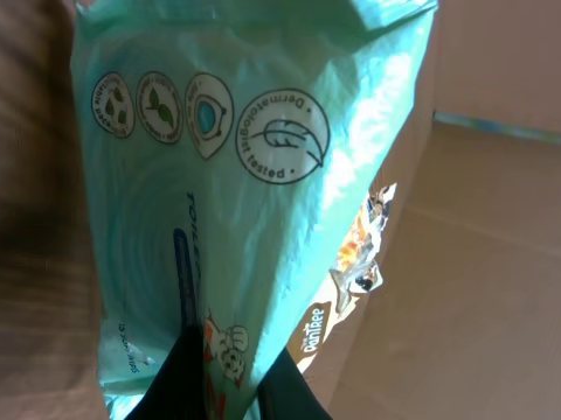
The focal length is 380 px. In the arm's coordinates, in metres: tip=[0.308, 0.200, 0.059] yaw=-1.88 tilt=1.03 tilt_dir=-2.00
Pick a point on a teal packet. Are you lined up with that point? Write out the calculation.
Teal packet: at (246, 93)
Spot straight below the gripper: (73, 264)
Gap right in the image: about 0.000 m
Gap up in the image: about 0.062 m
Image right, in the arm's axes = (cos(yaw), sin(yaw)) = (cos(-1.88), sin(-1.88)) = (-0.304, -0.953)
Image up, in the arm's axes = (-sin(yaw), cos(yaw)) = (0.953, -0.304)
Move = gap right * image right + gap up * image up = 0.000 * (-0.304, -0.953) + 0.062 * (0.953, -0.304) = (0.059, -0.019) m
Target = tip + move = (0.308, 0.200) + (0.059, -0.019) = (0.367, 0.181) m
Distance to move = sqrt(0.059^2 + (-0.019)^2) = 0.062 m
Lined up (within 0.02 m)? 0.062 >= 0.02, so no
